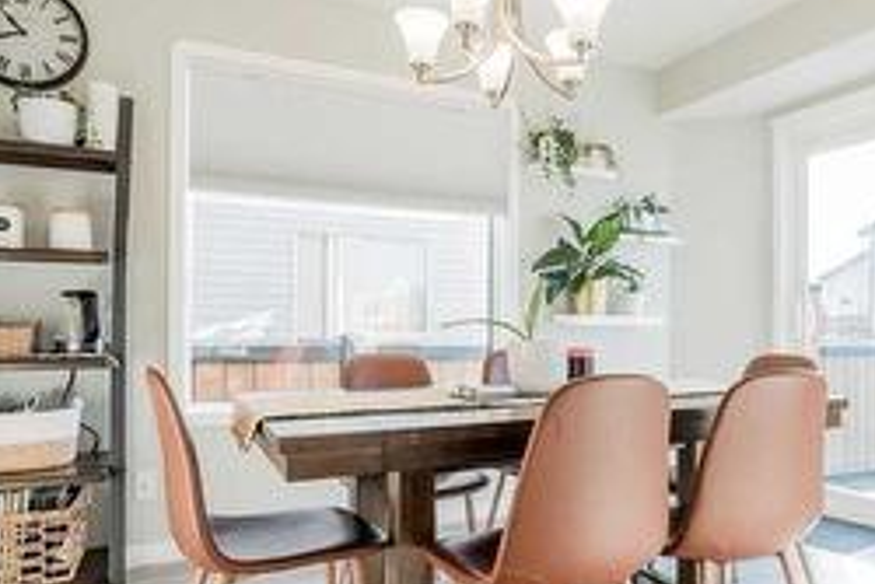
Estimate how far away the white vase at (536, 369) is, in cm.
230.3
